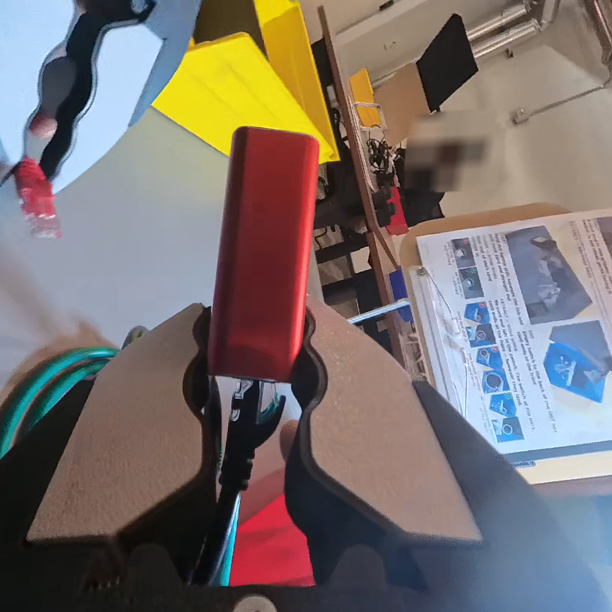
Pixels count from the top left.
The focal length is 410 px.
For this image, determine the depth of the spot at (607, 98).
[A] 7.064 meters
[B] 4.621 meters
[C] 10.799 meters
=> B
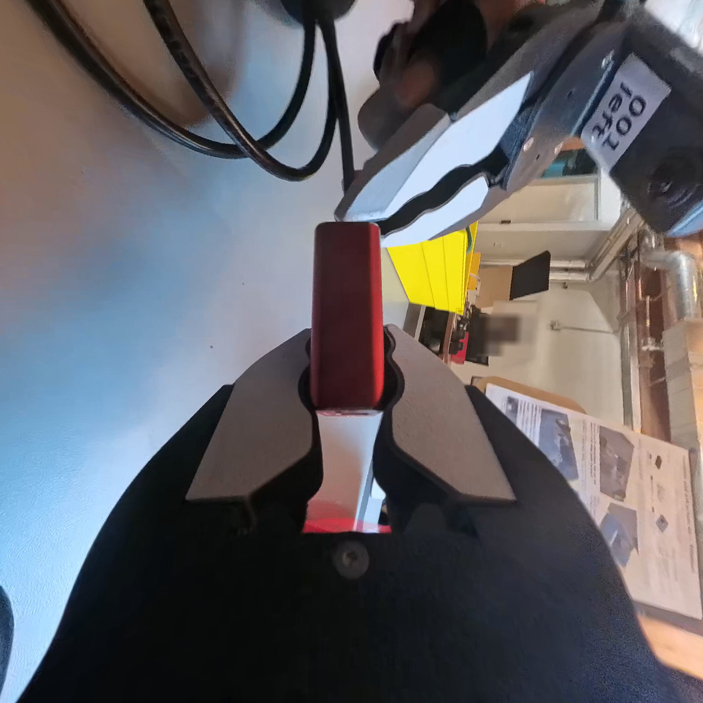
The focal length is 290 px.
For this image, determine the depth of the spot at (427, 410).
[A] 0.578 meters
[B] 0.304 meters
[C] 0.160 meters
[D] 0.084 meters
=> D
